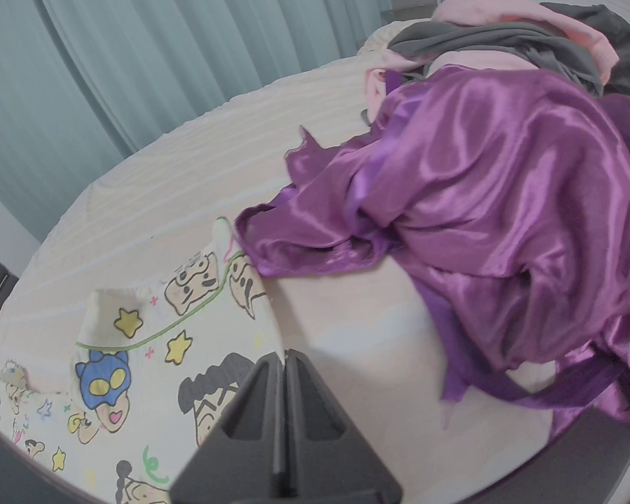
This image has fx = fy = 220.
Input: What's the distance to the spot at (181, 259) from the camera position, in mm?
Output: 168 millimeters
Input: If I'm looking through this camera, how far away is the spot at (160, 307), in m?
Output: 0.132 meters
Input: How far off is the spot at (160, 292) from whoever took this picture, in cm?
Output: 14.1 centimeters
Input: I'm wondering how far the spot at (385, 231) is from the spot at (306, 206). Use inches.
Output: 1.8 inches
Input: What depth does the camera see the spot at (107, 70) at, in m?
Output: 0.586 meters
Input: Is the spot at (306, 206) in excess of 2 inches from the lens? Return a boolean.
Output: true
